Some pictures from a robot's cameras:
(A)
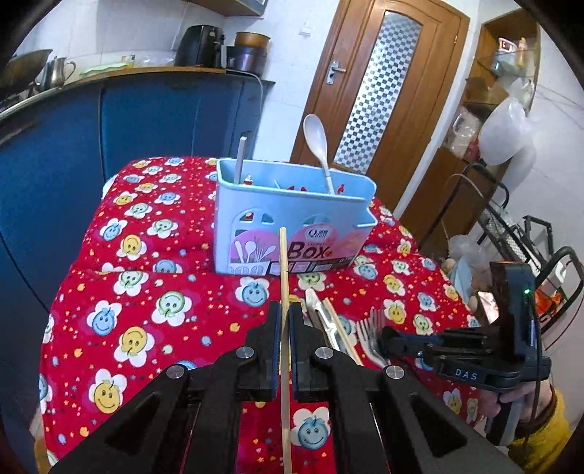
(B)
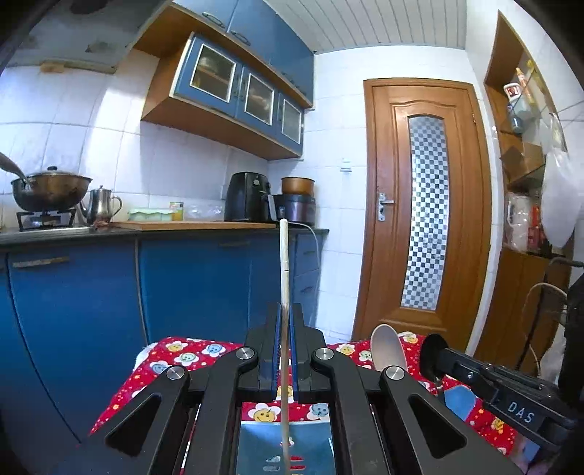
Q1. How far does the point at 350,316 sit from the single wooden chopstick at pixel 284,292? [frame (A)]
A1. approximately 0.139 meters

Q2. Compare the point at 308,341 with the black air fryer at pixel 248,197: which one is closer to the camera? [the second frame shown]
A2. the point at 308,341

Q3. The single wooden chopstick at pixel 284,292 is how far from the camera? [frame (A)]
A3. approximately 0.128 meters

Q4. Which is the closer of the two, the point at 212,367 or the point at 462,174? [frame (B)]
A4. the point at 212,367

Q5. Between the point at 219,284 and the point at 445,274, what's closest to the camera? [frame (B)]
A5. the point at 219,284

